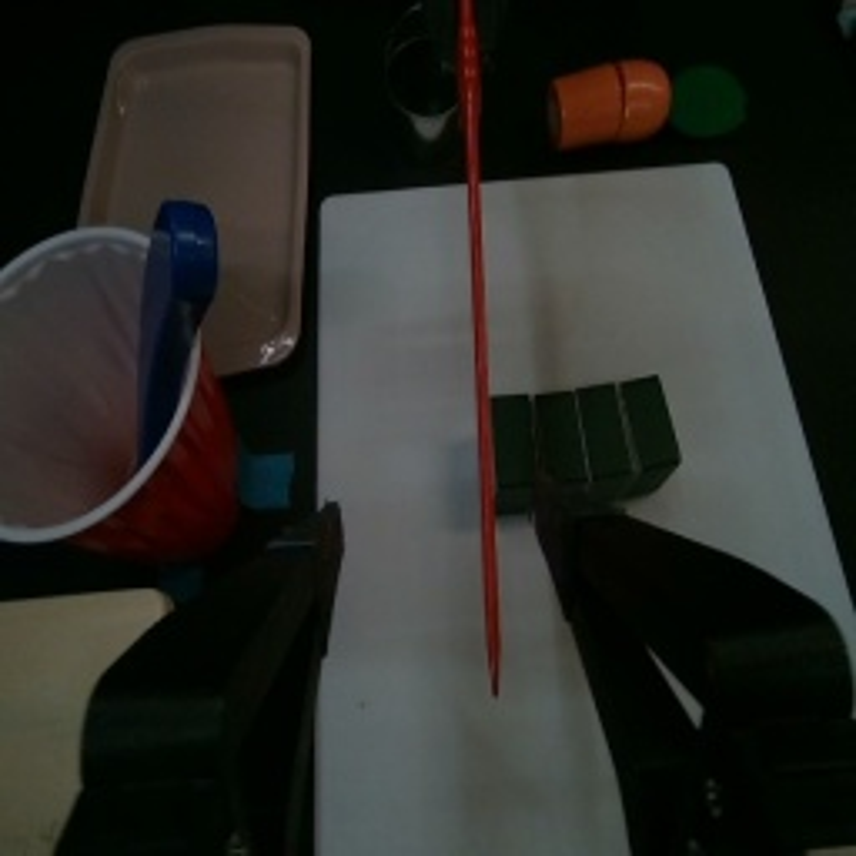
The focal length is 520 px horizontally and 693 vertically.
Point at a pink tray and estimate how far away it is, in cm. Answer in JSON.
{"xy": [219, 118], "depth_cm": 37.2}
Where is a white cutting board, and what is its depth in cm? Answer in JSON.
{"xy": [647, 272], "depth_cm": 31.7}
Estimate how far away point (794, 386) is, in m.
0.294
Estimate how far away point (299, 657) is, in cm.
11.4
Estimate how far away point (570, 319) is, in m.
0.310
